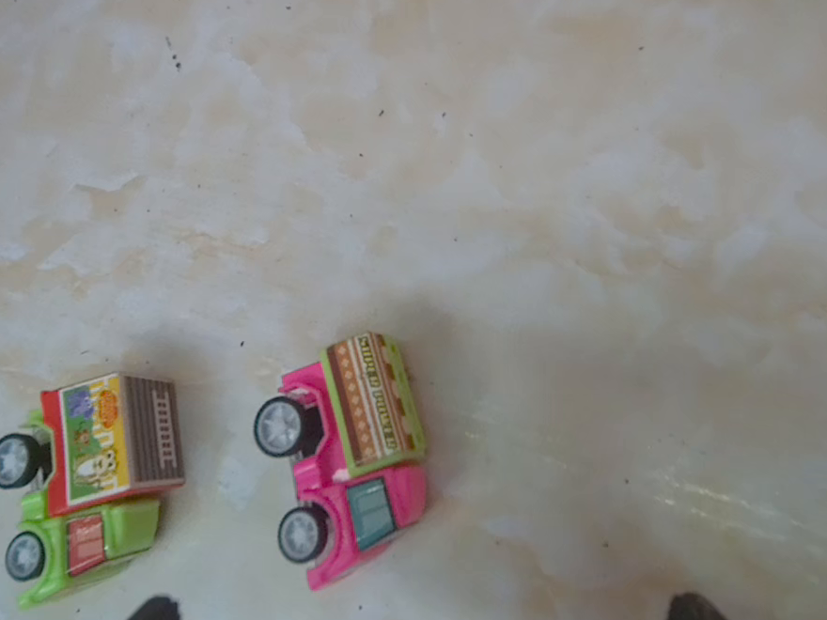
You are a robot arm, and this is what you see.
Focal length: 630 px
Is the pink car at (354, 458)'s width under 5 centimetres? Yep.
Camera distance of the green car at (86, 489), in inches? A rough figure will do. Around 6 inches.
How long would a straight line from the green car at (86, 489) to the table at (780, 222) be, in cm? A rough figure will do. Around 18 centimetres.
